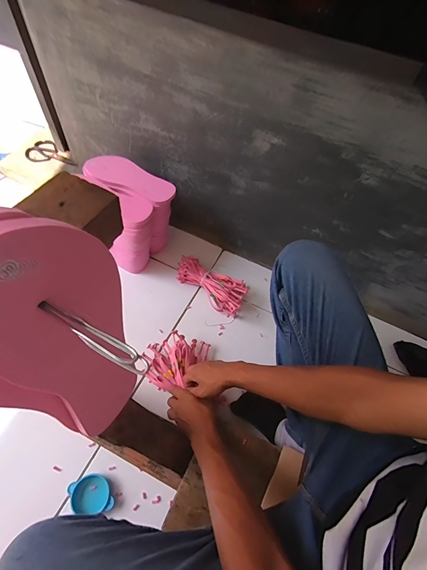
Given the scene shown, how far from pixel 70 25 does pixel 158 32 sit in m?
0.21

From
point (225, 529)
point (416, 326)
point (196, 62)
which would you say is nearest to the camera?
point (225, 529)

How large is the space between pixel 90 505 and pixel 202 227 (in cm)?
69.8

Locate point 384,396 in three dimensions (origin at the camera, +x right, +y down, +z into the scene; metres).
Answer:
(0.196, 0.128, 0.341)

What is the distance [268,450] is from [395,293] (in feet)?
1.56

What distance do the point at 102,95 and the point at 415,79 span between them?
2.120ft

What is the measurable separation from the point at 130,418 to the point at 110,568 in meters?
0.17

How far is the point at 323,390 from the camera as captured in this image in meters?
0.41

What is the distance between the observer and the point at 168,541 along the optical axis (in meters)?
0.34

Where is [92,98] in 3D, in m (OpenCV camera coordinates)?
(-0.297, -0.458, 0.730)

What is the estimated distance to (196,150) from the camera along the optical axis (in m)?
0.71

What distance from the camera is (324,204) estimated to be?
64.9 centimetres

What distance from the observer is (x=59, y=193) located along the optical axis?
0.731ft

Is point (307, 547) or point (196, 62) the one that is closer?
point (307, 547)

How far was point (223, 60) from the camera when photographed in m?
0.54

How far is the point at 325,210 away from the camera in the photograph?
66.1 cm

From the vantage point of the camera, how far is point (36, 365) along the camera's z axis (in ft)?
0.61

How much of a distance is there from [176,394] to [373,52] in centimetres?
70.1

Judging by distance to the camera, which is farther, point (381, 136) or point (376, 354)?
point (381, 136)

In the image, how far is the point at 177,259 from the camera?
2.878ft

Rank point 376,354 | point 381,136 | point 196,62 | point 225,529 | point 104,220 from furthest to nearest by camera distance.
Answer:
point 196,62 → point 381,136 → point 376,354 → point 225,529 → point 104,220

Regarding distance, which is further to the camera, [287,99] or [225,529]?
[287,99]

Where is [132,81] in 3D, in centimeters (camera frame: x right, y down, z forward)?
(-17.8, -44.4, 65.0)
